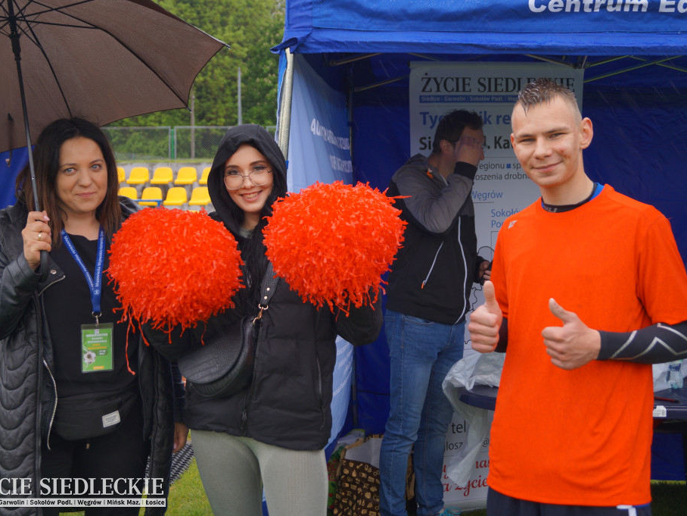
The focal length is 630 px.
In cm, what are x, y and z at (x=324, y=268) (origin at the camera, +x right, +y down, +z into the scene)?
(-5, 3, 173)

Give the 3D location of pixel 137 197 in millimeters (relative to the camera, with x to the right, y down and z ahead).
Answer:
(-6923, -2033, 21231)

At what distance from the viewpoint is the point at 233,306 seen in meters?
2.05

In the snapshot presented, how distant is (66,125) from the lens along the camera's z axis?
92.7 inches

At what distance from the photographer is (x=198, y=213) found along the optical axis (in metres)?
2.06

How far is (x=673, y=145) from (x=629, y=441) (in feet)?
11.4

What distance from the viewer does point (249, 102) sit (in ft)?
126

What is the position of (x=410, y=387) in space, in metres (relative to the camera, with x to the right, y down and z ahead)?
(0.37, 0.71, 3.48)

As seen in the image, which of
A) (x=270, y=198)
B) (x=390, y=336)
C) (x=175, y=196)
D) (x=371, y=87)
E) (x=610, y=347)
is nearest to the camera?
(x=610, y=347)

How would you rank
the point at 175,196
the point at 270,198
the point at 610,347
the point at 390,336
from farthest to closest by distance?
1. the point at 175,196
2. the point at 390,336
3. the point at 270,198
4. the point at 610,347

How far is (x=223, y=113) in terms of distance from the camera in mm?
37123

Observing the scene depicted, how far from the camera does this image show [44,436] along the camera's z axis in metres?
2.18

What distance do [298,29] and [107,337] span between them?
5.33 feet

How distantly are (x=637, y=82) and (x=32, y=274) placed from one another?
4.06 metres

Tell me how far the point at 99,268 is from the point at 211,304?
1.88ft

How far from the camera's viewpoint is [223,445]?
2.08 metres

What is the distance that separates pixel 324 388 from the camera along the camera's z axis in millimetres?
2067

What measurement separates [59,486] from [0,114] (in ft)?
4.93

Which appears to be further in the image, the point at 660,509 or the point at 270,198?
the point at 660,509

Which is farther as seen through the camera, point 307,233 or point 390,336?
point 390,336

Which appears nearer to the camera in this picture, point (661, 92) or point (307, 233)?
point (307, 233)

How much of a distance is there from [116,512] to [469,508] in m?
2.44

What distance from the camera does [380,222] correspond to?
1.76 meters
